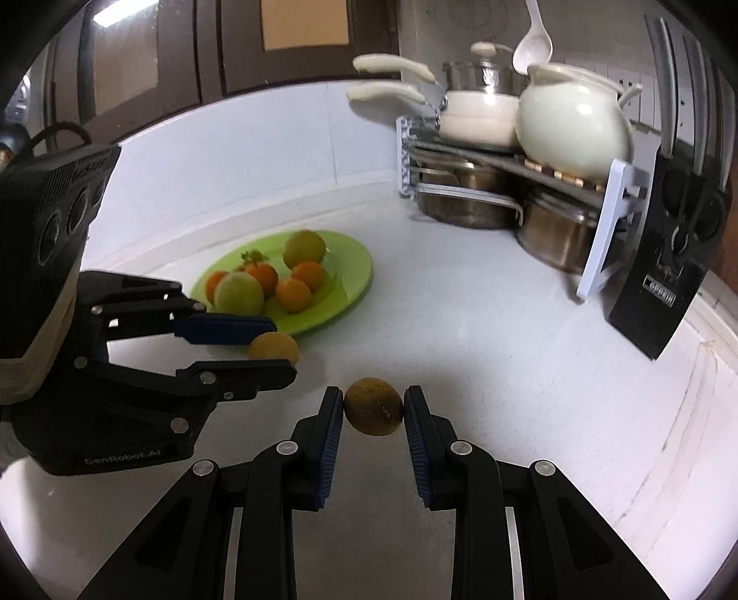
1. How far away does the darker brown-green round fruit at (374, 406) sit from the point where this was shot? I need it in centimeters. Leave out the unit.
11.4
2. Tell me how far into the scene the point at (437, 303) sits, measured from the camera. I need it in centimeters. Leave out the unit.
27.8
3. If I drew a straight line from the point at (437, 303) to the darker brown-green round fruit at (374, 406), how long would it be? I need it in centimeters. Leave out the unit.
18.4
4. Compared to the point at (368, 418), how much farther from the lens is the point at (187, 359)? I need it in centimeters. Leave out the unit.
12.3
